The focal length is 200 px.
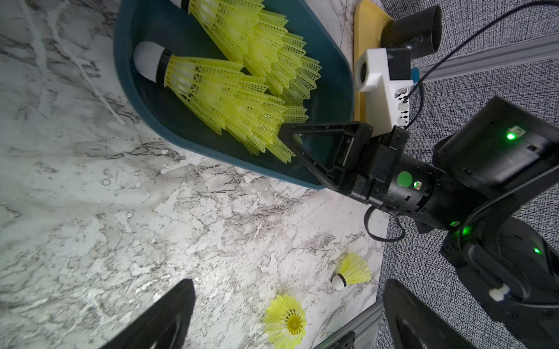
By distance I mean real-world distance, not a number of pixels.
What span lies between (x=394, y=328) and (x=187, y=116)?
8.27 inches

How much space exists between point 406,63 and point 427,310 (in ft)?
0.654

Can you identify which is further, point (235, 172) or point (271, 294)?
point (271, 294)

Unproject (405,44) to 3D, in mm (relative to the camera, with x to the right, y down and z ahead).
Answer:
(242, -252, 393)

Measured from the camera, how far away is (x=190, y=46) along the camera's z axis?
18.2 centimetres

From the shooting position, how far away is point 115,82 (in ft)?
0.500

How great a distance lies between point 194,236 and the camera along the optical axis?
208mm

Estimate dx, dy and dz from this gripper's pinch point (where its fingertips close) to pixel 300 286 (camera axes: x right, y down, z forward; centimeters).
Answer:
(2.8, 12.8, 24.8)

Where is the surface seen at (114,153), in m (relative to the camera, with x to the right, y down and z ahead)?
(-0.138, -0.018, 0.157)

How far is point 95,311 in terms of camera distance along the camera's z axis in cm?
16.0

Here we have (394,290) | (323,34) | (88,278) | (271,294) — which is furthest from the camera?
(271,294)

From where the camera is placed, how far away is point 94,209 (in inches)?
6.02

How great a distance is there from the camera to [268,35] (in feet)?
0.585

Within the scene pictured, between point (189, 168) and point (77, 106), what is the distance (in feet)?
0.287

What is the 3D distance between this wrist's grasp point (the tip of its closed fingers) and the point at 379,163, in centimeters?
12.0

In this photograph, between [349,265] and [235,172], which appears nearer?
[235,172]

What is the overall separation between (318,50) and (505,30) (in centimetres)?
57.9

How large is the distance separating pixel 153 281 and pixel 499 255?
29.2 centimetres

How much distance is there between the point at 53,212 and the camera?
13.9 centimetres

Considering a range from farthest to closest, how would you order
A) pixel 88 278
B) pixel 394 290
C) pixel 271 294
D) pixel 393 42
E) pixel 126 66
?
pixel 393 42
pixel 271 294
pixel 88 278
pixel 126 66
pixel 394 290

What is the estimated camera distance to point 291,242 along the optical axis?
1.025ft

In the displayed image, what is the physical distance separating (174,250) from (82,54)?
6.52 inches

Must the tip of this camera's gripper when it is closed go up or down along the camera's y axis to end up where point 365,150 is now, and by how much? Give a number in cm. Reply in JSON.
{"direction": "up", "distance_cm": 7.3}

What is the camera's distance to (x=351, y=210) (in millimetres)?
436

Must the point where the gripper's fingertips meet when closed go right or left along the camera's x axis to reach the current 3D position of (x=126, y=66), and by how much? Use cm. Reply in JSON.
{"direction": "left", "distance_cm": 8.8}

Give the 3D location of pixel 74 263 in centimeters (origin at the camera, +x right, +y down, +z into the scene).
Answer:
(-16.1, 6.1, 14.9)

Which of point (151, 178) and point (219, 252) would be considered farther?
point (219, 252)
